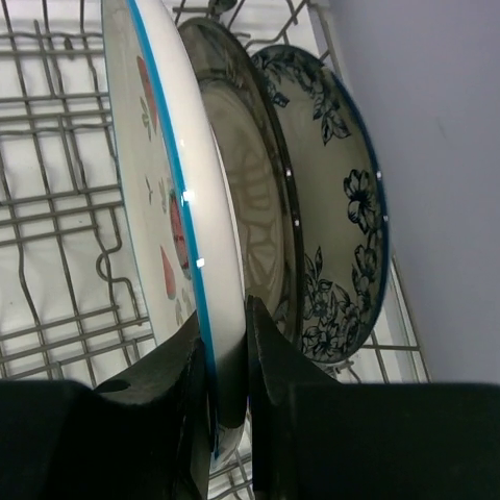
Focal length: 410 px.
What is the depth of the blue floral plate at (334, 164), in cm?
23.5
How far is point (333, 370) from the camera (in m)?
0.404
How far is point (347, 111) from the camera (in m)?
0.211
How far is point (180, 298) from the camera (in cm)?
23.1
